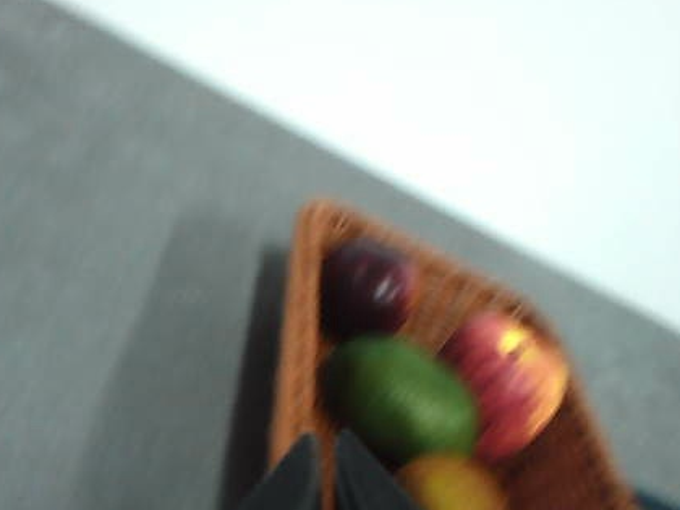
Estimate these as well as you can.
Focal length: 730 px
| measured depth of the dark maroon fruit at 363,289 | 0.41 m |
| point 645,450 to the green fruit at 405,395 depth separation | 0.22 m |
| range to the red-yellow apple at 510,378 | 0.39 m |
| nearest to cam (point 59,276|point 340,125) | Point 59,276 |
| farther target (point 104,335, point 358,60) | Point 358,60 |
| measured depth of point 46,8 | 0.66 m |
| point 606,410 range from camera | 0.59 m |
